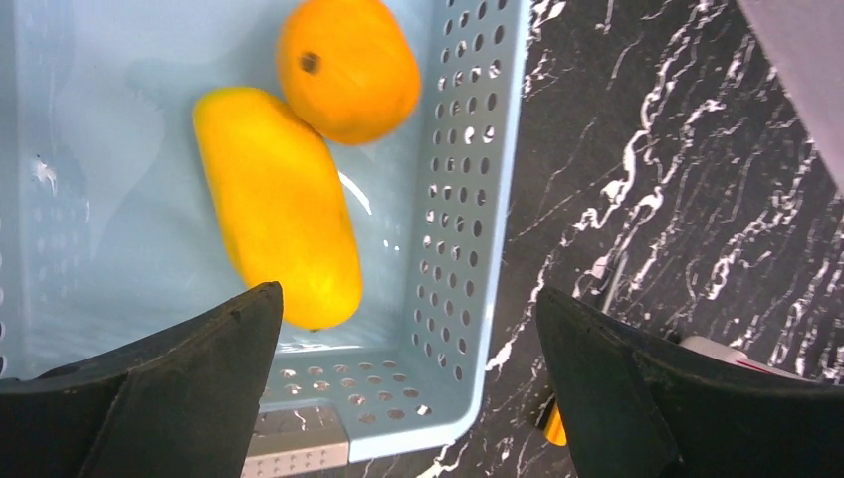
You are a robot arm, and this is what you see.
[request] From the wrist camera, does the orange pumpkin at x=349, y=80 show up left or right of the gripper? Answer in JSON.
[reply] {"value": "left"}
[request] From the wrist camera, does the yellow-orange oblong fruit at x=271, y=171 show up left or right of the gripper? Answer in JSON.
[reply] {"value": "left"}
[request] Find the depth of the yellow-orange oblong fruit at x=271, y=171. In cm, please. Answer in JSON.
[reply] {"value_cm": 18.2}
[request] After going 6 centimeters forward, am I still short of the orange pumpkin at x=349, y=80? Answer in JSON.
[reply] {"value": true}
